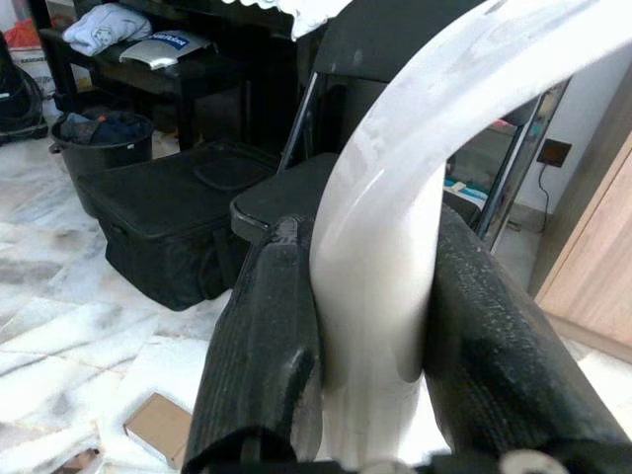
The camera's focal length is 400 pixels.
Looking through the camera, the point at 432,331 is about 2.7 inches away.
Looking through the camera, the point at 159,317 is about 37.3 inches away.
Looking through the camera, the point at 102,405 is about 30.7 inches away.
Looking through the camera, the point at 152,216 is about 34.4 inches away.
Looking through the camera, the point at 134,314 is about 37.3 inches away.
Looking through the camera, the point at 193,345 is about 35.3 inches away.
